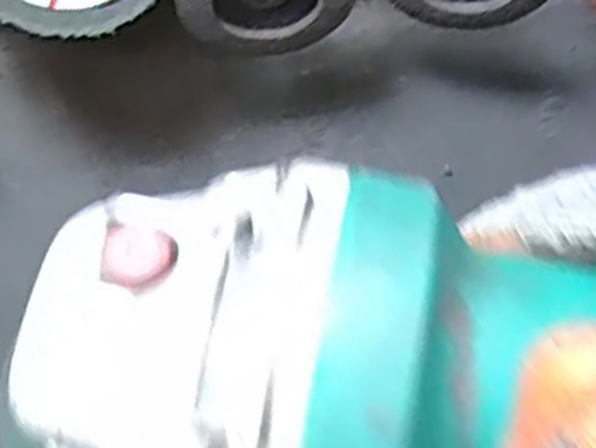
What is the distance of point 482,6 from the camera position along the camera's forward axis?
479mm

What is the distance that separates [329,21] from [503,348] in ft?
1.16

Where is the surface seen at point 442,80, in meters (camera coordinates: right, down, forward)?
(0.092, -0.092, 0.570)

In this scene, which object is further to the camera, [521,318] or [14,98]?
[14,98]

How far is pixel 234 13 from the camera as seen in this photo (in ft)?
1.56

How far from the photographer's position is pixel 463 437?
15.0 cm

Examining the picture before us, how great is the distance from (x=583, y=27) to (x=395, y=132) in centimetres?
13.2

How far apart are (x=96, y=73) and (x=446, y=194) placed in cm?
24.7

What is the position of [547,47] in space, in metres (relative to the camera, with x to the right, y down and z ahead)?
(0.153, -0.108, 0.547)

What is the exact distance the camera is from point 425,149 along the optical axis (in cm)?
59.5

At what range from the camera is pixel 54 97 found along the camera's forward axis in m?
0.56

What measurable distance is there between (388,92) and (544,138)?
4.35 inches

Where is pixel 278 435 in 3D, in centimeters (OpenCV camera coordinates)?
(-0.3, 3.5, 14.5)

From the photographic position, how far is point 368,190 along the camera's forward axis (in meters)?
0.16

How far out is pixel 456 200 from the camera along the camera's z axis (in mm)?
619

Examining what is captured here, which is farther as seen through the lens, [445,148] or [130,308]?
[445,148]

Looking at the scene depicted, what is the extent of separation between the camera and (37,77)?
549mm

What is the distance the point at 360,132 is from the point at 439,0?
120mm

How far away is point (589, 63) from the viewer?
55.1 centimetres

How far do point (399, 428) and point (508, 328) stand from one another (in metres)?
0.03
